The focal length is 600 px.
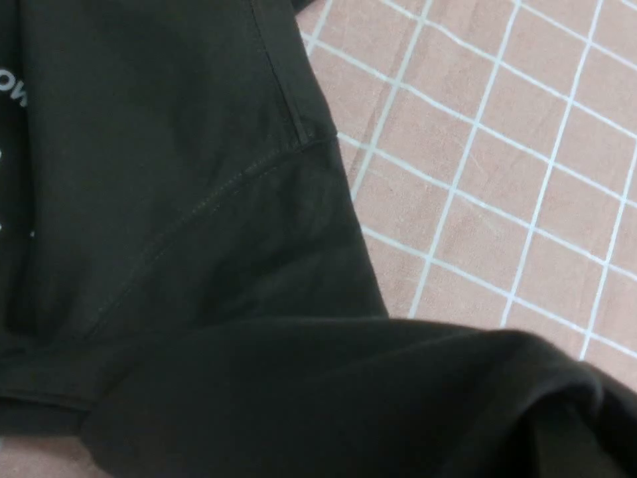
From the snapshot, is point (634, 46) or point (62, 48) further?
point (634, 46)

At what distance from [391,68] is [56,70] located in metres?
0.156

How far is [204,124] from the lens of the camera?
271mm

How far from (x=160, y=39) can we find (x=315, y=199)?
0.323 ft

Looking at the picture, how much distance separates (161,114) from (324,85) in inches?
3.16

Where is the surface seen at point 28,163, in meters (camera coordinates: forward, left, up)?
(0.247, 0.118, 0.030)

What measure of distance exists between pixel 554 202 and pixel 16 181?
10.12 inches

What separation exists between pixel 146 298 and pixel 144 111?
3.20 inches

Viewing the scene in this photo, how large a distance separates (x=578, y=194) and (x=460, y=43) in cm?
10.3

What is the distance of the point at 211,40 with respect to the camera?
0.909 ft

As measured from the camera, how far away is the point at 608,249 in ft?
1.057

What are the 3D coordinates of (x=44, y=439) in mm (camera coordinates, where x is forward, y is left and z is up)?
(242, 109, -80)

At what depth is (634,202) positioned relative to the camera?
33.4 centimetres

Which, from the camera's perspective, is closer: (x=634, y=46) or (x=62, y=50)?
(x=62, y=50)

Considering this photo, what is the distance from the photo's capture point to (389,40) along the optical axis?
312mm

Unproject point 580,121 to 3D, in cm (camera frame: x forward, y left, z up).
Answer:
(33.5, -14.5, 6.5)

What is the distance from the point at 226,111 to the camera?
10.83 inches

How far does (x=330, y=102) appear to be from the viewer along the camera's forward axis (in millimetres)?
294

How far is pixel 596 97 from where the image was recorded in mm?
342

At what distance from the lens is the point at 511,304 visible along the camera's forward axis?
0.298 metres
